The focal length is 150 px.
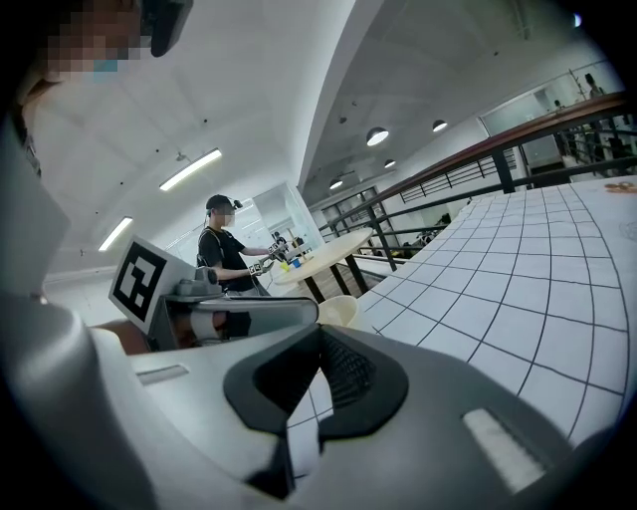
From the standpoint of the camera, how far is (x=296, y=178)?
126.30 inches

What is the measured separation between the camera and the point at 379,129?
2375mm

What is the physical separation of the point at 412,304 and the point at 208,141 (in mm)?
3722

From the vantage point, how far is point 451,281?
22.1cm

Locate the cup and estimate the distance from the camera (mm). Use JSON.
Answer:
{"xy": [338, 309], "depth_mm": 207}

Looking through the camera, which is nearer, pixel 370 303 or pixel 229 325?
pixel 229 325

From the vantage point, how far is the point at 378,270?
193.7cm

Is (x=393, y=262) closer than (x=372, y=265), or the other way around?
(x=393, y=262)

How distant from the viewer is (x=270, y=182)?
10.588 feet

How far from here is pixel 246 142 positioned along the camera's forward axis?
270.4cm

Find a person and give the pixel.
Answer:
[224, 253]

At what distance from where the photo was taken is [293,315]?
118mm

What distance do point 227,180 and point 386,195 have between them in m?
3.449

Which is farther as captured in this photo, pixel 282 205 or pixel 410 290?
pixel 282 205

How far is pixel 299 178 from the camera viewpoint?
3071 mm

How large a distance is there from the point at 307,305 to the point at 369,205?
1610 millimetres

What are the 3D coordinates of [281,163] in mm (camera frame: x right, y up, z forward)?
(-945, 2128, 3251)

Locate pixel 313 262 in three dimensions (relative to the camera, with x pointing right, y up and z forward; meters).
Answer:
(-0.057, -0.076, 1.134)

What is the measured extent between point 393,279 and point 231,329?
1.142 feet
